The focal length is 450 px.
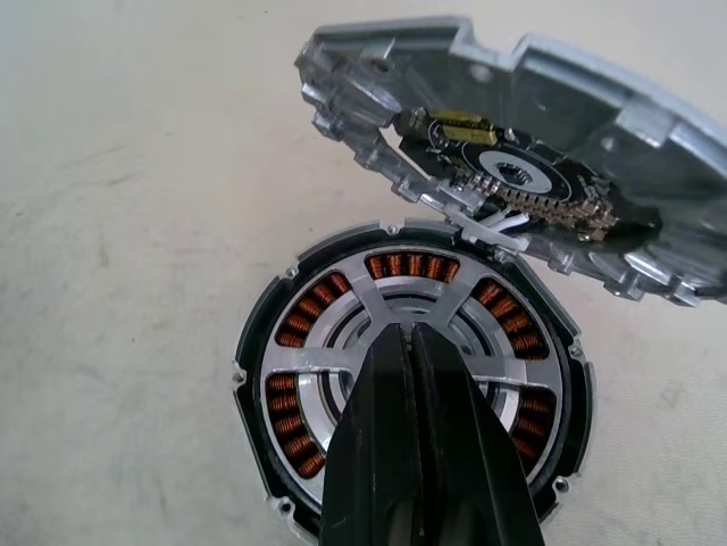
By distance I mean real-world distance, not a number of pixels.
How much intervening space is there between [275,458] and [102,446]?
66 millimetres

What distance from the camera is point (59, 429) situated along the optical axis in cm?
13.7

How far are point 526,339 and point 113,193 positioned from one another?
174mm

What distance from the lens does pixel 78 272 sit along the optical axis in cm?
16.9

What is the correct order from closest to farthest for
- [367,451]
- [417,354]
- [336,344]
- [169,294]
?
[367,451]
[417,354]
[336,344]
[169,294]

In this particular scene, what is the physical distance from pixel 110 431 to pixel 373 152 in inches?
4.53

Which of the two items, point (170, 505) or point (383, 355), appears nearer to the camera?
point (383, 355)

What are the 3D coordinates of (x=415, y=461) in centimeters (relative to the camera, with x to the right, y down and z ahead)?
(0.8, 2.6, 6.1)

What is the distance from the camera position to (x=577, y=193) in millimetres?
82

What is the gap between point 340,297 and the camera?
0.128m

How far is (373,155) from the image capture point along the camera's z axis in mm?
107

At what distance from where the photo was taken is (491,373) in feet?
0.367

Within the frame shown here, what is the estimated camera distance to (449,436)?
6.4 centimetres

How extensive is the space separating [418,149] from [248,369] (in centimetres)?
6.9

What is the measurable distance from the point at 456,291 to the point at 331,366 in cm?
3.9

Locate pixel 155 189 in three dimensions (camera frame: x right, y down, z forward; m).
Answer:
(-0.087, -0.033, 0.192)

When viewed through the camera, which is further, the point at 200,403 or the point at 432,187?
the point at 200,403

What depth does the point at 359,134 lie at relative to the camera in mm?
100

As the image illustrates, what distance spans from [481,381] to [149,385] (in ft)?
0.339

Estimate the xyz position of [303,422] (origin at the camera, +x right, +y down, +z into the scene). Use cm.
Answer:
(-1.4, 3.8, 11.0)

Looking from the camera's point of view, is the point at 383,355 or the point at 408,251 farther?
the point at 408,251

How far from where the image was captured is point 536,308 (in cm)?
12.3

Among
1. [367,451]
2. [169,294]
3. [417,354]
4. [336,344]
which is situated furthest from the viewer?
[169,294]
